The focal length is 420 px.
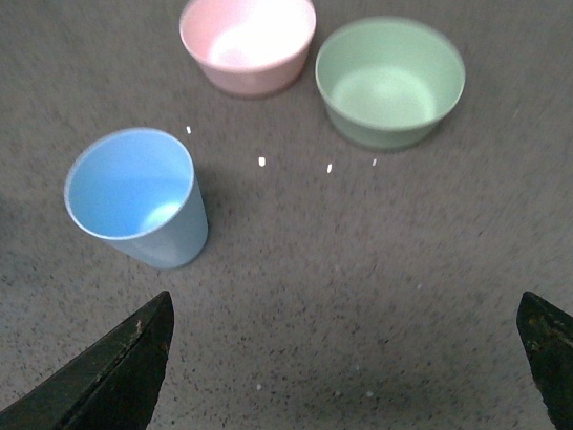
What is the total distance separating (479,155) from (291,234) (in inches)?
6.72

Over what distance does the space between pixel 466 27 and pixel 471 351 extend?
0.32 metres

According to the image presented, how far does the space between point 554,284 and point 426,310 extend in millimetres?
95

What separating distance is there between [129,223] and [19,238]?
98 mm

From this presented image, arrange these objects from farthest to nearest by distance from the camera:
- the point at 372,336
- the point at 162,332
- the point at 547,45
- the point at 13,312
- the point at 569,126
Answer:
the point at 547,45, the point at 569,126, the point at 13,312, the point at 372,336, the point at 162,332

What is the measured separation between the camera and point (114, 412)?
0.249ft

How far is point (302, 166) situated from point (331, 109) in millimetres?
52

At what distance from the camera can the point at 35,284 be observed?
31.3cm

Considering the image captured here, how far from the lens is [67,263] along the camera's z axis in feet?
1.04

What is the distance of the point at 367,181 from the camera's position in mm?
334

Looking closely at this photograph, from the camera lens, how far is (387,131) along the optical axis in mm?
306

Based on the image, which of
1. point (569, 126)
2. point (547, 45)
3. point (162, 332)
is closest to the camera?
point (162, 332)

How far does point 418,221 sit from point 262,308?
0.13 m

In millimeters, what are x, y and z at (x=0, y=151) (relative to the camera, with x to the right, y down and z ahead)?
(-251, -56, 373)

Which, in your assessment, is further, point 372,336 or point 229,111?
point 229,111

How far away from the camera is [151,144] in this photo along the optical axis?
27.4cm

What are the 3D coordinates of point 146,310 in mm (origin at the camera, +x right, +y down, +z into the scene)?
(-30, 21, 91)

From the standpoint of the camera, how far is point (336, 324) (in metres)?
0.29

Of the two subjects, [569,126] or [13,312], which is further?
[569,126]

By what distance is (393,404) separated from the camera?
26.2cm

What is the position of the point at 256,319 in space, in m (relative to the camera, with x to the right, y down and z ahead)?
(-0.020, 0.072, 0.291)

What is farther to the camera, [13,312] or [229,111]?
[229,111]

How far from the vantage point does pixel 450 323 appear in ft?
0.92
